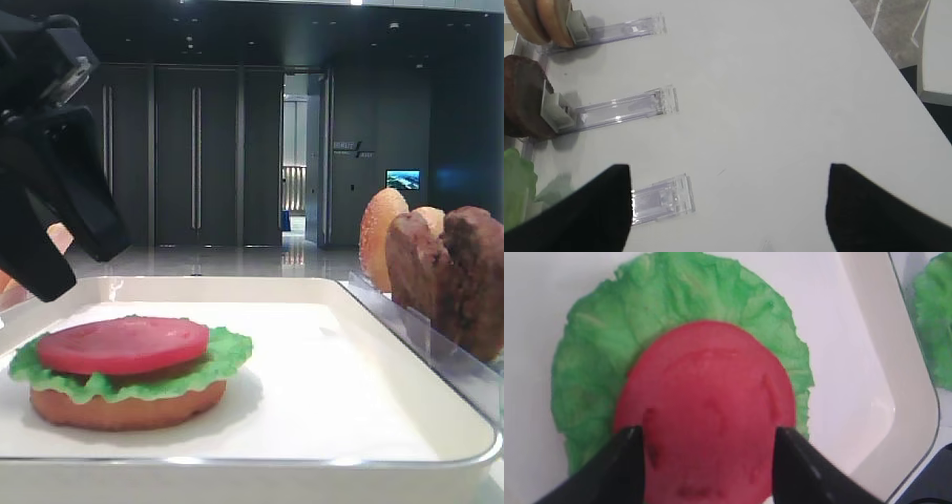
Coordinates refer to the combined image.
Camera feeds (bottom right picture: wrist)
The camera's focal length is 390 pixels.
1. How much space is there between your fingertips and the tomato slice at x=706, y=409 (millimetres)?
14 mm.
